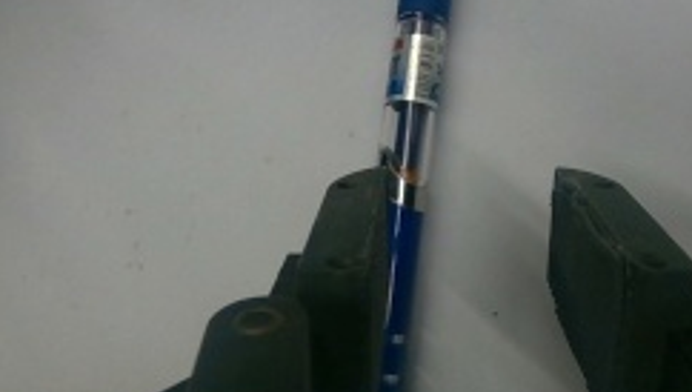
Operator: What's the range from the camera to point (644, 301)? No need to be exact.
Robot: 7 centimeters.
Operator: Say whether point (476, 218) is located less than 5.6 centimeters from the camera that shot this.
Robot: No.
Operator: Please tell me the depth of point (64, 170) as seen from the camera. No need to be exact.
Robot: 18 centimeters.
Operator: Please report the distance between the lens and point (599, 38). No need to be exact.
Robot: 13 centimeters.
